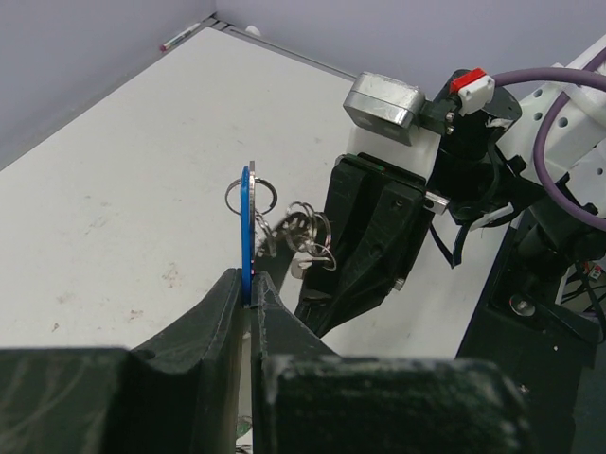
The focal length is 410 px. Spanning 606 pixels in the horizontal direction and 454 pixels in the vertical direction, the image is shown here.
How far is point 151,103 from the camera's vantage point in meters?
0.727

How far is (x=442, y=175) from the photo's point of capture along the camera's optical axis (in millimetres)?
325

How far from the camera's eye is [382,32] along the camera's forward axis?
785 mm

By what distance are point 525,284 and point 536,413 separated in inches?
6.30

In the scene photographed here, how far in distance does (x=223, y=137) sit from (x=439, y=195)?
48.9cm

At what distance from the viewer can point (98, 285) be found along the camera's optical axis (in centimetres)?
50.8

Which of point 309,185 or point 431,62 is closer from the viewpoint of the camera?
point 309,185

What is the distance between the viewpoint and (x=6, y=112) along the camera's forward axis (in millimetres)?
615

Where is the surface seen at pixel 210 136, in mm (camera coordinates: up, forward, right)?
(154, 687, -158)

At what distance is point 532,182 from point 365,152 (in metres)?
0.154

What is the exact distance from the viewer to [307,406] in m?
0.030

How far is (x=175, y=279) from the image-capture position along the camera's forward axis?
524 mm

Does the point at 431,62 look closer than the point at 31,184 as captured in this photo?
No

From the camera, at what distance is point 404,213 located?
26.2 centimetres

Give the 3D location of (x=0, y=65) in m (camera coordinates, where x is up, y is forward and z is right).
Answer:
(0.244, 0.573, -0.456)

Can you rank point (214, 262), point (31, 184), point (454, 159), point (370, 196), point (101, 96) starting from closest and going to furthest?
point (370, 196), point (454, 159), point (214, 262), point (31, 184), point (101, 96)

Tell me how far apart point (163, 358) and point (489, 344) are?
51.8cm
